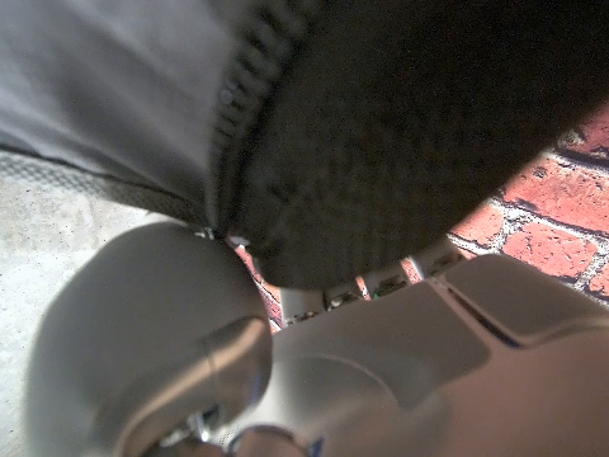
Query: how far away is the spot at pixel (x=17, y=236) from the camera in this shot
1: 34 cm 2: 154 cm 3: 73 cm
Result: 3
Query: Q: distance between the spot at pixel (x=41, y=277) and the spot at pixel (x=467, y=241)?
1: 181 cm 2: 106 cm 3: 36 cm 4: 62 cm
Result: 2
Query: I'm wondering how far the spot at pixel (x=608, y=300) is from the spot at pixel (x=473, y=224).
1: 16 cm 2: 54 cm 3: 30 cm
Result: 1
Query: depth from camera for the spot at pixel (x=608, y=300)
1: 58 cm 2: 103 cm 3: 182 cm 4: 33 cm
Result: 4
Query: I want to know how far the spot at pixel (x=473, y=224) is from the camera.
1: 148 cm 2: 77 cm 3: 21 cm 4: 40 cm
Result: 4
